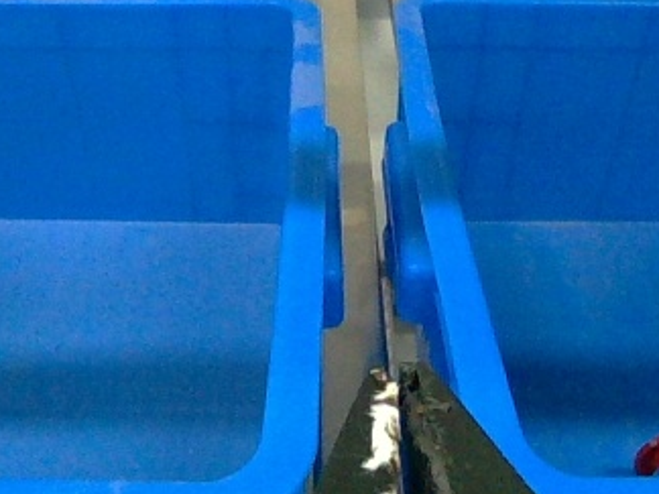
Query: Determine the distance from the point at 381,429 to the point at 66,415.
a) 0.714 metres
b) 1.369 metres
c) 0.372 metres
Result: c
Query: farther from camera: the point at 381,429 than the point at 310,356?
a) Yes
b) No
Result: b
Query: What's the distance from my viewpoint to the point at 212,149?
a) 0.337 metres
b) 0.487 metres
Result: b
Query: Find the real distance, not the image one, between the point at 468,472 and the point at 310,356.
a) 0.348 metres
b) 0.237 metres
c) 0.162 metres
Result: c
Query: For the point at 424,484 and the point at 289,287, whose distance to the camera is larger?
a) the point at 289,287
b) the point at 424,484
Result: a
